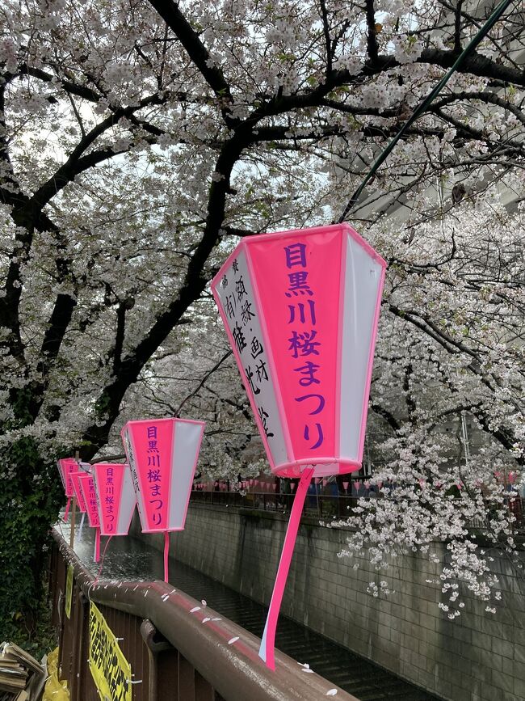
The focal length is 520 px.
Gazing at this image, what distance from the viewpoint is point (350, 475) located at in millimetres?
20578

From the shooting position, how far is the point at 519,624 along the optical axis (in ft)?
27.9

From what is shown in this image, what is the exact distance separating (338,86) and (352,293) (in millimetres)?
3239

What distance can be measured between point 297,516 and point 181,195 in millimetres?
6439

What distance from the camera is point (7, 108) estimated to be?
314 inches

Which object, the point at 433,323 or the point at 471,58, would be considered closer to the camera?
the point at 471,58

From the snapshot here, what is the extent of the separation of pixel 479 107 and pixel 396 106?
0.90 m

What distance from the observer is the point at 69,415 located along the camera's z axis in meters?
10.7

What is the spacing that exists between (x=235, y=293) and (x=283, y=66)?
3252mm

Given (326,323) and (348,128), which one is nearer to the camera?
(326,323)

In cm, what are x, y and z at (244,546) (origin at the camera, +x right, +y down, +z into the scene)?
(-70, 756, 1986)

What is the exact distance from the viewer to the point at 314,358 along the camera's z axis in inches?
79.6

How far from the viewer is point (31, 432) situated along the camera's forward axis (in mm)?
9672

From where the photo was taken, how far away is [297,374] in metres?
2.03

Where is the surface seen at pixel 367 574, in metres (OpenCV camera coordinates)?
(2.55, 5.46, 12.57)

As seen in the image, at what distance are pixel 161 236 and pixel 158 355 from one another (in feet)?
18.7

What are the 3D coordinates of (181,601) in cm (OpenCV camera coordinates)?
(-29, 90, 185)

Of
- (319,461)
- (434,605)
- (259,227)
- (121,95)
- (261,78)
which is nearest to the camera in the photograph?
(319,461)

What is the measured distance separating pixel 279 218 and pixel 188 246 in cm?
173

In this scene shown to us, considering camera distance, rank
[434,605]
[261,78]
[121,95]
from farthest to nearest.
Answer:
[434,605] → [121,95] → [261,78]

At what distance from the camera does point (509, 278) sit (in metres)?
7.04

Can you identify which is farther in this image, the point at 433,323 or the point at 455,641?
the point at 455,641

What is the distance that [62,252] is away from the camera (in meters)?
8.20
